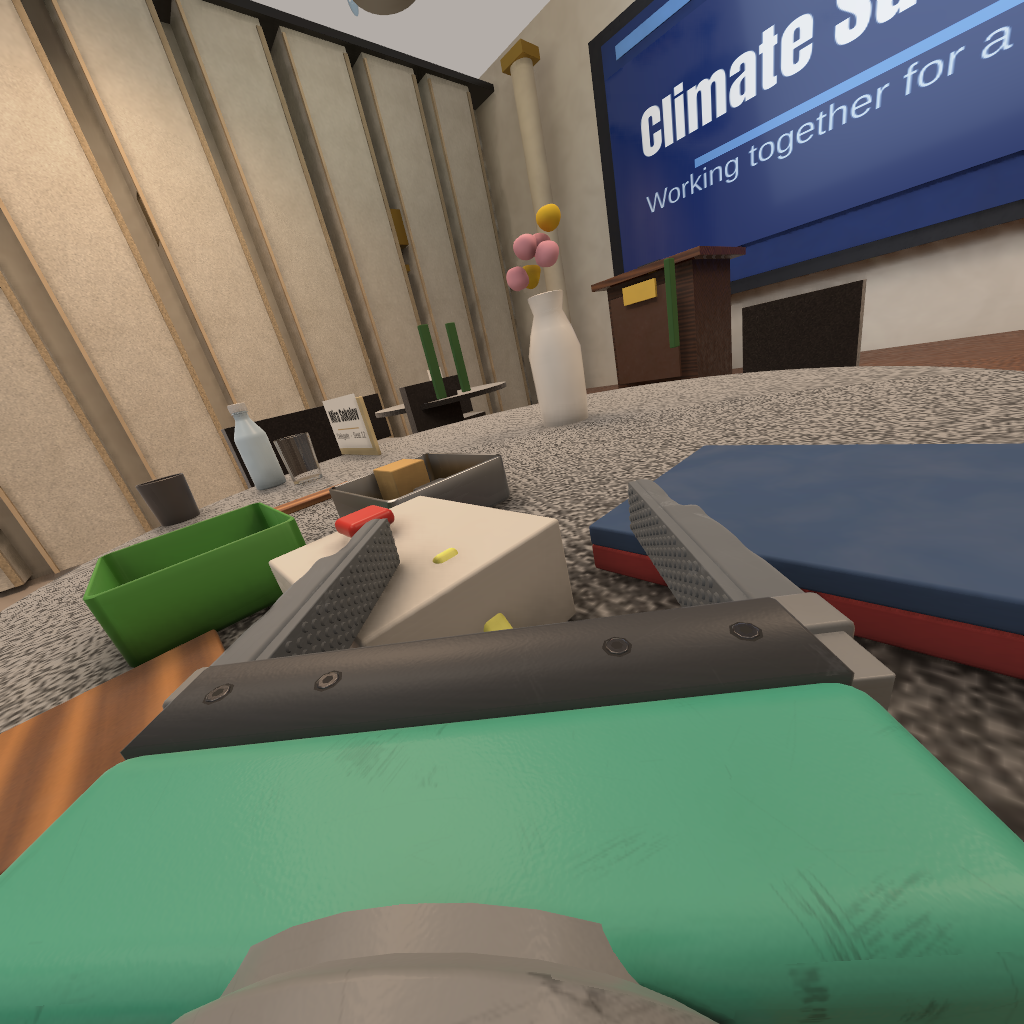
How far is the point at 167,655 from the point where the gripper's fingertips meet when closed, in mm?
259

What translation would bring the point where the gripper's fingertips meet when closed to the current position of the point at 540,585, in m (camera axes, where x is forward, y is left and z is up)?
(0.014, -0.016, -0.031)

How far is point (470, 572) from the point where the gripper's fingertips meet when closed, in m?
0.03

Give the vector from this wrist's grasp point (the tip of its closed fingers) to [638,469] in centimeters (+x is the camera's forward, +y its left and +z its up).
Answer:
(25.2, -14.1, 5.2)

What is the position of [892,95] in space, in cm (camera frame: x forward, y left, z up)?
(321.0, -307.9, 337.0)

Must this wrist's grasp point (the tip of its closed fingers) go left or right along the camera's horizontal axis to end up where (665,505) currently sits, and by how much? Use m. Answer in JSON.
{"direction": "right", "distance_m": 0.057}

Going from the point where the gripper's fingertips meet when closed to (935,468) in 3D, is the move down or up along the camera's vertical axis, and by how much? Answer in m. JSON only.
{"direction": "up", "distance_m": 0.030}

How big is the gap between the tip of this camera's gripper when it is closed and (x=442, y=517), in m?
0.07

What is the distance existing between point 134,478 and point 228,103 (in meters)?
3.78

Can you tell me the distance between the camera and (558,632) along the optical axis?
7.2 cm

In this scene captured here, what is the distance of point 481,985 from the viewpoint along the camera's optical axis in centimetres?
2.7

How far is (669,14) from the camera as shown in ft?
13.02

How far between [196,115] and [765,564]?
5972 millimetres

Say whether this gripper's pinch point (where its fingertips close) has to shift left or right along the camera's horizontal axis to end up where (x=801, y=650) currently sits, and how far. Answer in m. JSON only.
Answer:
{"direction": "right", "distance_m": 0.044}

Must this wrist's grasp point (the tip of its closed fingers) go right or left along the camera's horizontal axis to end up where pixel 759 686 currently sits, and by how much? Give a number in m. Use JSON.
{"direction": "right", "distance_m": 0.036}

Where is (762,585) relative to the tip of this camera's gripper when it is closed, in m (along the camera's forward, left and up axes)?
(-0.094, -0.059, -0.011)

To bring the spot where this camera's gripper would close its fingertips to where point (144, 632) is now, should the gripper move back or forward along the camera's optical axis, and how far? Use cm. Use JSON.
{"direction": "forward", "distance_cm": 8.0}

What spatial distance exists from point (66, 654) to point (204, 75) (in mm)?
5912

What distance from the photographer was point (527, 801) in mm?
44

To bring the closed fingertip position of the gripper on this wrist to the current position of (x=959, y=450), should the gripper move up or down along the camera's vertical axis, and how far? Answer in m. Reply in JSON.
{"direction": "up", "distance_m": 0.043}
